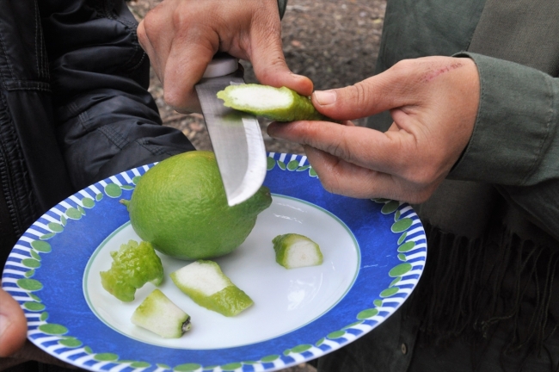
- is the camera less than 40 centimetres away from the fruit peel located at x=218, y=297
- no
- If you stretched a string from the knife located at x=231, y=133 straight to the spot at pixel x=488, y=137, how long would it be? (in cm)
- 17.8 centimetres
- So how far away from us is the spot at pixel x=488, y=137 in this picture? (in cm)
- 55.7 centimetres
